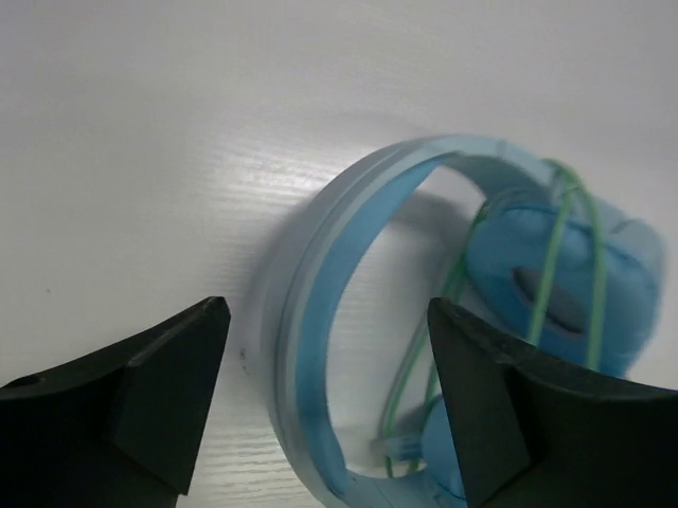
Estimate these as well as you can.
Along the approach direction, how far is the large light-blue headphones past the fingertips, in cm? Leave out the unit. 2.5
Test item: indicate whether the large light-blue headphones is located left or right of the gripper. right
